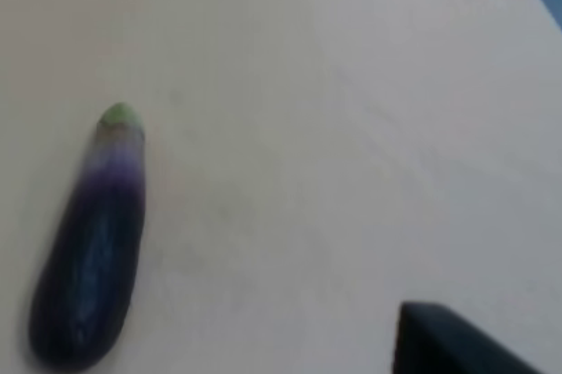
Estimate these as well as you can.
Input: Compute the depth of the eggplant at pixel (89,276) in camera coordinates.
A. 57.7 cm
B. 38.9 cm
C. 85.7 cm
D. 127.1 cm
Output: B.
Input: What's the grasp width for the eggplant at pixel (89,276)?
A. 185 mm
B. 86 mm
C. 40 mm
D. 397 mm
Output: C.
